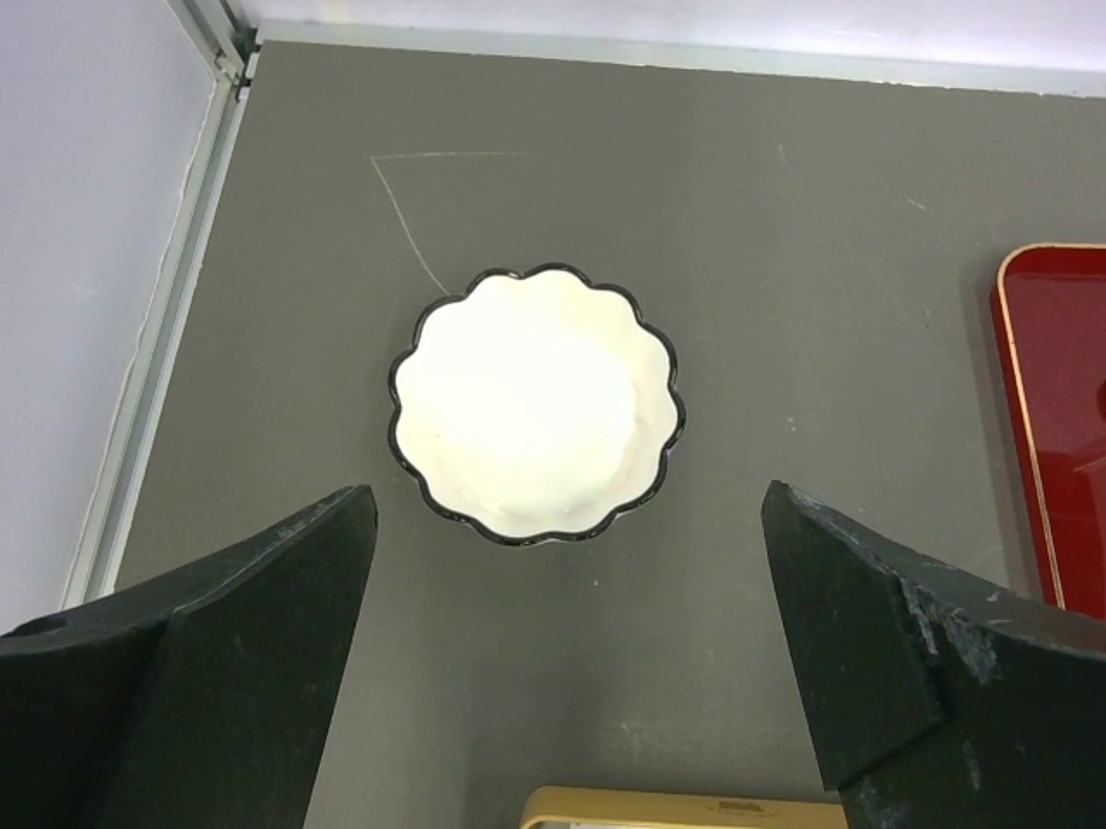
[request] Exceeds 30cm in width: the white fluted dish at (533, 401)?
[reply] No.
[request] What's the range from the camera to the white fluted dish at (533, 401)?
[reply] Close to 34.9cm.
